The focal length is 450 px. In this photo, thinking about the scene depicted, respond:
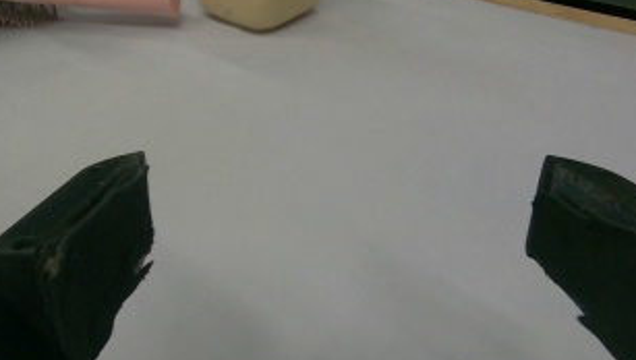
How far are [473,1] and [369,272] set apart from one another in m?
0.33

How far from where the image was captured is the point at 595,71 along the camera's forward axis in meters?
0.32

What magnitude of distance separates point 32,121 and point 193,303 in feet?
0.54

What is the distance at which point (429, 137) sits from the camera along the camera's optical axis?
25.4cm

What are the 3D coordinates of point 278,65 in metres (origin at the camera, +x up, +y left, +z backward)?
(0.080, 0.028, -0.310)

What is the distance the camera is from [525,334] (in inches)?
6.66

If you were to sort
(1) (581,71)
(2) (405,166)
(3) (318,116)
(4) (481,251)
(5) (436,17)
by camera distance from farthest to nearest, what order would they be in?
(5) (436,17)
(1) (581,71)
(3) (318,116)
(2) (405,166)
(4) (481,251)

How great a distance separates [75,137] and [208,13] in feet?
0.60

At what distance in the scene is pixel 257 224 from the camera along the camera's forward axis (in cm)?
20.1

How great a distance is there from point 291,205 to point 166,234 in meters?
0.06

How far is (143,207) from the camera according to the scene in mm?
87

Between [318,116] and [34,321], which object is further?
[318,116]

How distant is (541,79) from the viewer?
0.31 meters

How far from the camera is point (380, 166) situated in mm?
234

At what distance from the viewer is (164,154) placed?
9.18 inches

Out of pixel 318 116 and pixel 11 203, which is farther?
pixel 318 116

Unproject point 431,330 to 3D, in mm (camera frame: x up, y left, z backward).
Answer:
(-54, -41, -168)

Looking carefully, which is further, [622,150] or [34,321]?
[622,150]

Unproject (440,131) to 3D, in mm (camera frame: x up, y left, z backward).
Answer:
(28, -69, -259)

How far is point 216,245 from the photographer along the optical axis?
19.1 cm

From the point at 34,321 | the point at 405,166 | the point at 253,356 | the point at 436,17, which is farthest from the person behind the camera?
the point at 436,17

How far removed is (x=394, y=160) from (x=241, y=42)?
0.544ft

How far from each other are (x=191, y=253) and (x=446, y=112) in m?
0.17
